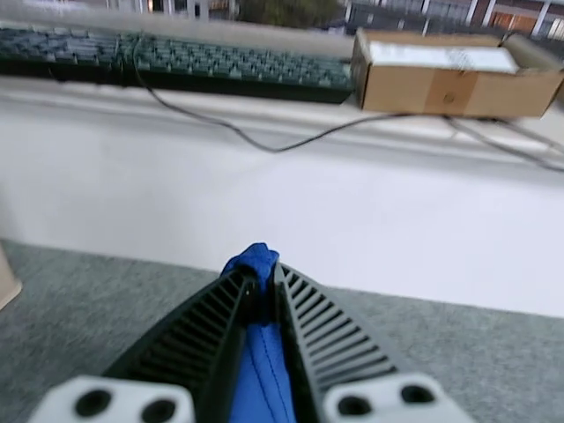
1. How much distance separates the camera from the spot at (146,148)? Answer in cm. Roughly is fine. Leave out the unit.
47
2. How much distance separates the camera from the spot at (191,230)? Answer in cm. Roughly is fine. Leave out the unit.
53
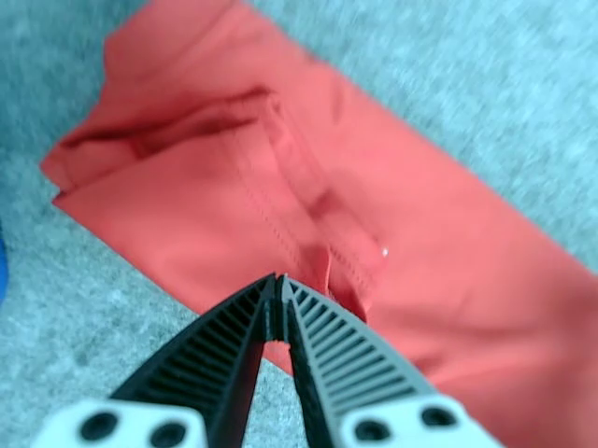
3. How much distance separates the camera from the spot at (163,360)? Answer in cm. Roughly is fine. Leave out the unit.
9
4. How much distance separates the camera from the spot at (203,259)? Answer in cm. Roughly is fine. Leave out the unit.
17
